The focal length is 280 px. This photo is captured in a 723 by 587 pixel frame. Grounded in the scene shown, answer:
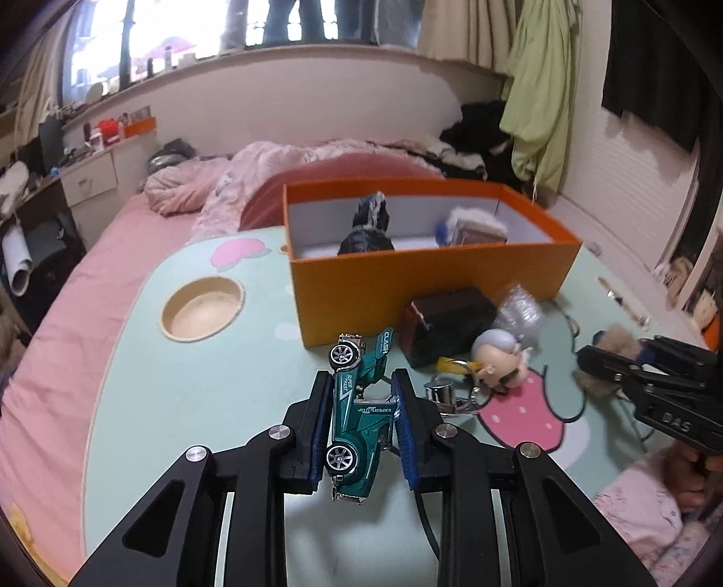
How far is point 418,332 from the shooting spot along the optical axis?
0.157 metres

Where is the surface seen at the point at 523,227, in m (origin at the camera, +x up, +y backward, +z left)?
(0.087, -0.244, -0.165)

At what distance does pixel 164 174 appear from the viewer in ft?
2.402

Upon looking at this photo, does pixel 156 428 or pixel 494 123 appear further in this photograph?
pixel 494 123

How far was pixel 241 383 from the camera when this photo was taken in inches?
6.23

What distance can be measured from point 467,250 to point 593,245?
104.8 centimetres

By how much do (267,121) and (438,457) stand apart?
1.367 metres

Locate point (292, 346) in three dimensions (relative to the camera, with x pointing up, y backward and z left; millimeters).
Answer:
(-22, -184, 47)

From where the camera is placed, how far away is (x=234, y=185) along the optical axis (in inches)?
23.27

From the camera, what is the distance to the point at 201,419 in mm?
136

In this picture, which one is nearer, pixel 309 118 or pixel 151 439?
pixel 151 439

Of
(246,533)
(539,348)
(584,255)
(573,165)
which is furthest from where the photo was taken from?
(573,165)

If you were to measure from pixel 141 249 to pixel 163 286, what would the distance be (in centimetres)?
56.5

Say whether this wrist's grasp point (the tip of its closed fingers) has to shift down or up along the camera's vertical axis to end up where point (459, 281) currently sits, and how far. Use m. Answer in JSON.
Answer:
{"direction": "up", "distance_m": 0.055}

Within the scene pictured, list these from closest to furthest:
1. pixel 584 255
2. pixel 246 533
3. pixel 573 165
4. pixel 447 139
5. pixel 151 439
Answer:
pixel 246 533, pixel 151 439, pixel 584 255, pixel 573 165, pixel 447 139

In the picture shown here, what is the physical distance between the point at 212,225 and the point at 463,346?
56.7 cm

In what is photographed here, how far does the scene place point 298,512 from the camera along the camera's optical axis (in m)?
0.107

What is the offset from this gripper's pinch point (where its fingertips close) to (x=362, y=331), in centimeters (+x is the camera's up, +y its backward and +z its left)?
(2.2, -5.1, 0.0)

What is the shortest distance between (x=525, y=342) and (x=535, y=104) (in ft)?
3.642

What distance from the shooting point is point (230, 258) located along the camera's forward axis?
0.252 m

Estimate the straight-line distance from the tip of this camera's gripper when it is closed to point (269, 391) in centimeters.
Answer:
6.2

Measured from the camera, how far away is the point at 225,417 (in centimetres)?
14.0

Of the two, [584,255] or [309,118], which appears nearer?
[584,255]

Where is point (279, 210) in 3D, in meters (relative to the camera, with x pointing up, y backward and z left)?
(0.117, -0.297, 0.095)

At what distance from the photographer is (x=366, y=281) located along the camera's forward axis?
151 mm

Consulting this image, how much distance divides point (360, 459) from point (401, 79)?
1.419 metres

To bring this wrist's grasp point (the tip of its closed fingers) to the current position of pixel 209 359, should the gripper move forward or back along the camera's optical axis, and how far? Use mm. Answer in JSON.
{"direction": "forward", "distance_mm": 37}
